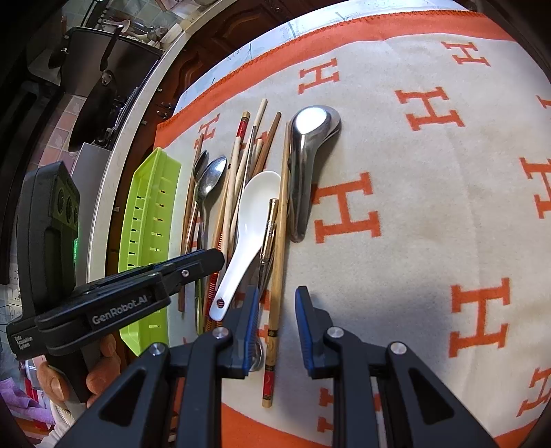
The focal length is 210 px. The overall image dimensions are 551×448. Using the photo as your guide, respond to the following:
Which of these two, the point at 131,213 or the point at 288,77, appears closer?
the point at 288,77

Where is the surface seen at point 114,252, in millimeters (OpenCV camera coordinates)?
(-360, 32, 367)

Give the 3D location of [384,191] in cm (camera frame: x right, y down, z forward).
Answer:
(7.1, -3.0, 12.2)

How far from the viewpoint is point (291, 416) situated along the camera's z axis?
0.126 metres

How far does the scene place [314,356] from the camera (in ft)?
0.231

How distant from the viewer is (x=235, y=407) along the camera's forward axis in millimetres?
158

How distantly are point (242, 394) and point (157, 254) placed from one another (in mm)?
200

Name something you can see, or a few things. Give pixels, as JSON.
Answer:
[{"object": "dark pan", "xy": [96, 86]}]

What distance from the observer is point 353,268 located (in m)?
0.127

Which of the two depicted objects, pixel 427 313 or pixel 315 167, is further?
pixel 315 167

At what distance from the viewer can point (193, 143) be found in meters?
0.282

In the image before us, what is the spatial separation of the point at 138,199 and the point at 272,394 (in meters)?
0.368

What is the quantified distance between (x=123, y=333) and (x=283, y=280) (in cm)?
32.2

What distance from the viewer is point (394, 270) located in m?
0.111

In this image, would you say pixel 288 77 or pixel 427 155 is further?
pixel 288 77

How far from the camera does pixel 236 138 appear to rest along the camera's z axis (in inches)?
8.31

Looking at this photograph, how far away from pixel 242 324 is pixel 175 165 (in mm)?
283

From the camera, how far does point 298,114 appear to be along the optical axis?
15.1 cm
